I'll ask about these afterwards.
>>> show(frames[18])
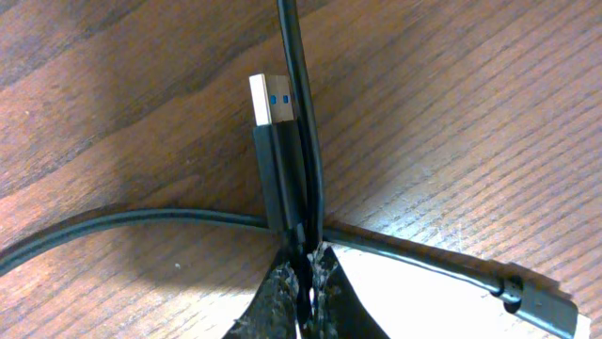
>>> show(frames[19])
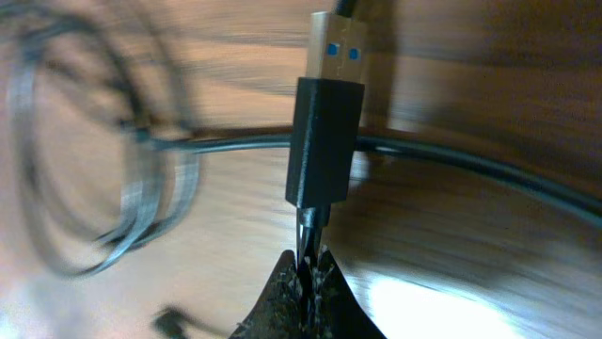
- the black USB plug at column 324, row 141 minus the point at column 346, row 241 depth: -2.7 cm
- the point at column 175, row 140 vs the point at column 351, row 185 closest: the point at column 351, row 185
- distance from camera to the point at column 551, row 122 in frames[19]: 6.1 cm
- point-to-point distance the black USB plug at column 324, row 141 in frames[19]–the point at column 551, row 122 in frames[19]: 4.6 cm
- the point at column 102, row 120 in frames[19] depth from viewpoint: 14.9 cm
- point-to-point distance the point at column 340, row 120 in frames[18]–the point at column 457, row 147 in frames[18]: 3.7 cm
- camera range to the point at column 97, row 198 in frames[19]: 17.9 cm
